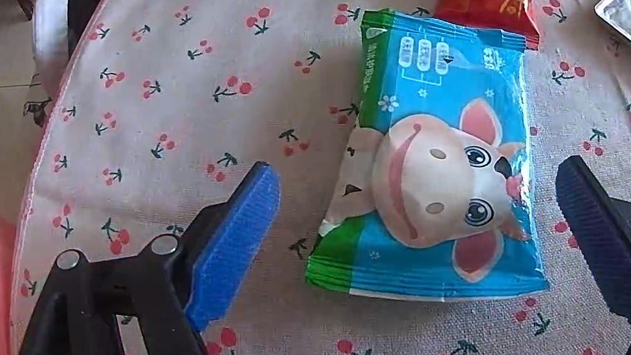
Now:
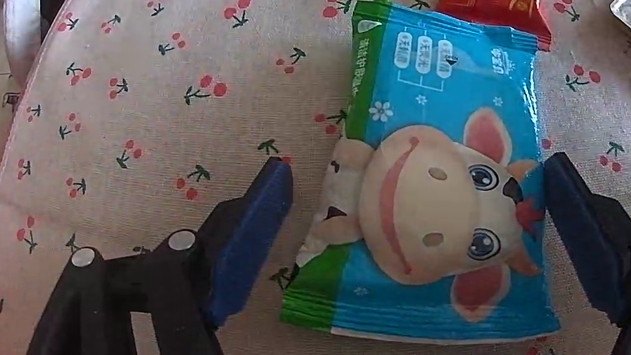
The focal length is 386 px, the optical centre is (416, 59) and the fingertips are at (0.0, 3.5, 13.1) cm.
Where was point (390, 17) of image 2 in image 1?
[394, 25]
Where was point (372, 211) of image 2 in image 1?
[383, 186]
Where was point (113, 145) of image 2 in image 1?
[148, 138]
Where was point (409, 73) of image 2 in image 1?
[411, 71]
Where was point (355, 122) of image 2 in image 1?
[366, 114]
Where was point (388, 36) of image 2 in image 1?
[393, 41]
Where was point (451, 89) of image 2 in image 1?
[448, 83]
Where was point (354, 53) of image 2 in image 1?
[363, 56]
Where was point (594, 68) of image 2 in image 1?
[579, 64]
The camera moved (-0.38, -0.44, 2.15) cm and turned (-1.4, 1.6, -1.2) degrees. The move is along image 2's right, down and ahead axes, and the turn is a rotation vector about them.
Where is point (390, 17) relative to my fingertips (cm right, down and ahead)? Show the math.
Match in image 1: (394, 25)
Lens distortion: small
With the camera's turn undone = (394, 25) rotated by (1.4, -1.6, 1.2) degrees = (384, 15)
Shift in x = 384 − 390 = -6 px, too small to triangulate
Estimated depth ≈ 14.3 cm
Right of the camera = (x − centre x) × depth / focal length = (390 − 416) × 14.3 / 386 = -1.0 cm
Down from the camera = (y − centre y) × depth / focal length = (17 − 59) × 14.3 / 386 = -1.6 cm
Offset = (right, down, depth) − fingertips = (-1.0, -1.6, 14.3) − (0.0, 3.5, 13.1) = (-1.0, -5.1, 1.2) cm
Is that point where the fingertips would close? no
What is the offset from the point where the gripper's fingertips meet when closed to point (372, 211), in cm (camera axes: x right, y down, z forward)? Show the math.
Match in image 1: (383, 186)
Lens distortion: too large to triangulate
Estimated depth ≈ 9.8 cm
Right of the camera ≈ -1.2 cm
Down from the camera ≈ 4.1 cm
Offset = (right, down, depth) − fingertips = (-1.2, 4.1, 9.8) − (0.0, 3.5, 13.1) = (-1.2, 0.6, -3.3) cm
Is that point where the fingertips would close? maybe
